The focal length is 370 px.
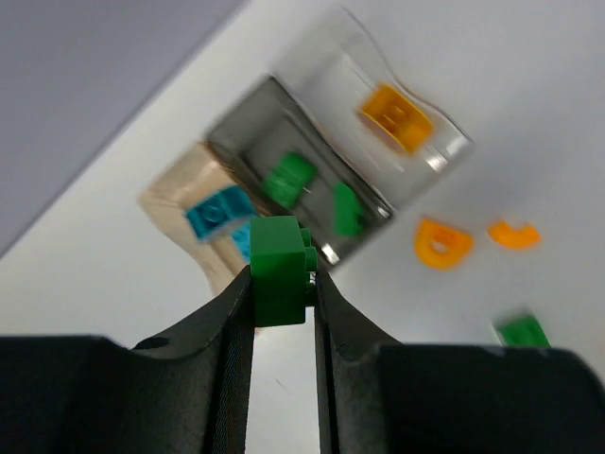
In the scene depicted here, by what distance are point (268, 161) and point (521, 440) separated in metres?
0.36

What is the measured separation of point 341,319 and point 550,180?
33.0 cm

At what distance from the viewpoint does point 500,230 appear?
1.099ft

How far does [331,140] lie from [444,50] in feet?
0.45

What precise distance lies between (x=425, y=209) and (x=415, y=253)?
43 millimetres

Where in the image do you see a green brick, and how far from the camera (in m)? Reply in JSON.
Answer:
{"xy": [282, 270], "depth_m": 0.129}

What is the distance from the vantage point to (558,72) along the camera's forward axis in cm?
33.3

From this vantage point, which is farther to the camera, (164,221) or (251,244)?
(164,221)

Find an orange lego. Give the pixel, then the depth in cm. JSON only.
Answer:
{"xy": [397, 116], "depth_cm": 32.0}

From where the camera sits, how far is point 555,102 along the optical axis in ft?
1.09

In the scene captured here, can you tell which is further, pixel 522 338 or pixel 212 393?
pixel 522 338

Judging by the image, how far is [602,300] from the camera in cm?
32.0

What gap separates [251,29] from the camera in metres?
0.39

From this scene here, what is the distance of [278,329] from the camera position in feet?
1.22

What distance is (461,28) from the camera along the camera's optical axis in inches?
13.79

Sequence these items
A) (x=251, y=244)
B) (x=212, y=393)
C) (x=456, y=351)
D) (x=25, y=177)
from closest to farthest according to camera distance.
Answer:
(x=456, y=351) → (x=212, y=393) → (x=251, y=244) → (x=25, y=177)

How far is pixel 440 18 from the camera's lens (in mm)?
354

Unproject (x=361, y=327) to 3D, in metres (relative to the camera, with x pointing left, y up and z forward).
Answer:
(-0.014, -0.023, 0.086)

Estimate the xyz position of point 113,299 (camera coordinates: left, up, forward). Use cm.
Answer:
(20.8, -7.8, 40.8)
